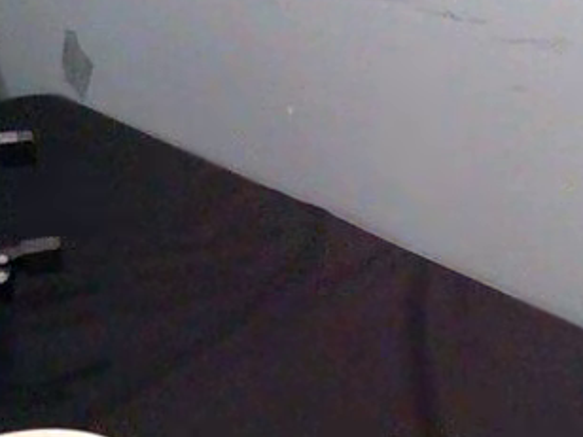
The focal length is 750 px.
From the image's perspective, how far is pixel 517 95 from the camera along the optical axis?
0.435 metres

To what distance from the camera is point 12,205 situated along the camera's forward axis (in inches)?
26.12

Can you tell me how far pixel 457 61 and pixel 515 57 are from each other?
1.68 inches

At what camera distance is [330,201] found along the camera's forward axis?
60.5 cm

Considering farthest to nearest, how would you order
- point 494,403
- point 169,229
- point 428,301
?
1. point 169,229
2. point 428,301
3. point 494,403

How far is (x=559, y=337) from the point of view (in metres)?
0.442

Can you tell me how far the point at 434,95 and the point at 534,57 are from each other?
0.081m

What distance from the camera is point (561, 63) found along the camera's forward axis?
405mm

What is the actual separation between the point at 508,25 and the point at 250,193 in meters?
0.279

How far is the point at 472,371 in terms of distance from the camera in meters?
0.426

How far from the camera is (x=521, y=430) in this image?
38.4 centimetres

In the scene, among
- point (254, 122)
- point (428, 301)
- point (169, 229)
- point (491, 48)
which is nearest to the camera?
point (491, 48)

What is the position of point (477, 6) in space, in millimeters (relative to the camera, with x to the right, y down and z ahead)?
(109, -123, 433)

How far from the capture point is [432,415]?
40.0 cm

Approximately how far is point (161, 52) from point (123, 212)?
16.3cm

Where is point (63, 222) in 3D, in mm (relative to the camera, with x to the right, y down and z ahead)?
(-182, 4, 626)

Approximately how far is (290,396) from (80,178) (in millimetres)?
352

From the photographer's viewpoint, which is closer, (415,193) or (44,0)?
(415,193)

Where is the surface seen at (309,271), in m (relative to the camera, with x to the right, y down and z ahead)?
(0.014, 0.038, 0.529)

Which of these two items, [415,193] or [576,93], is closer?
[576,93]

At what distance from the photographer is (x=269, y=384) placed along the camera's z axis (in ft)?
1.423

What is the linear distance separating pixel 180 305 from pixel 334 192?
0.528ft

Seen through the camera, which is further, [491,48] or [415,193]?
[415,193]
